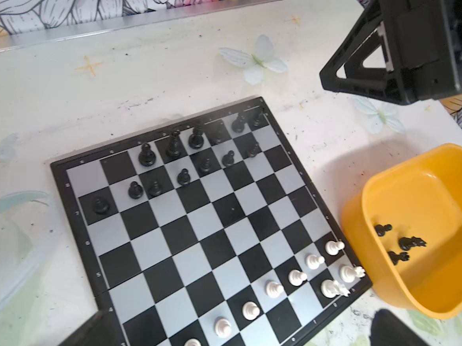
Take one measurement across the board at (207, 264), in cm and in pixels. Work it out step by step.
Actual size ≈ 28.4 cm
Opposite edges: (97, 302), (335, 221)
Apparent size = √((335 − 97)² + (302 − 221)²) = 251 px
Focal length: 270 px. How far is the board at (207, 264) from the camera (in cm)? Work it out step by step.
Depth = focal length × actual size / apparent size = 270 × 28.4 / 251 = 30.5 cm
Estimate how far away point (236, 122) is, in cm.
36.4
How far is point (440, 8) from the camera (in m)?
0.127
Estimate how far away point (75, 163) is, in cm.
29.5
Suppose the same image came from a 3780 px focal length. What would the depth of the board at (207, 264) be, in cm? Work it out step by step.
Depth = focal length × actual size / apparent size = 3780 × 28.4 / 251 = 427.7 cm
